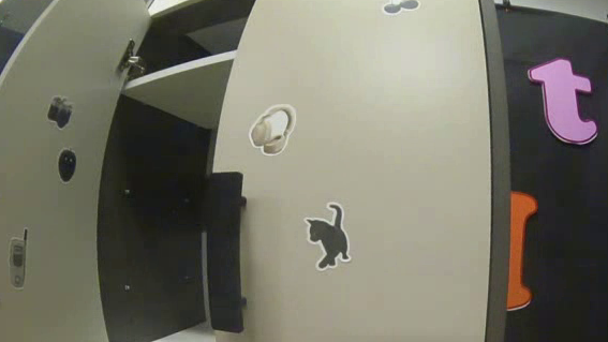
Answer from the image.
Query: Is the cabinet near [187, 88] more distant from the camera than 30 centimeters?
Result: Yes.
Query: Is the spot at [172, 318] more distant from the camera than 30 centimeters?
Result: Yes.
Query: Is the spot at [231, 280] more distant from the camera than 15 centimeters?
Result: Yes.
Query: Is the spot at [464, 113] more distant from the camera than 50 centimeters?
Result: No.
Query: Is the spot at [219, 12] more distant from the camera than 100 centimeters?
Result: No.
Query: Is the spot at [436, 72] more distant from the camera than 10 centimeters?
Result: Yes.
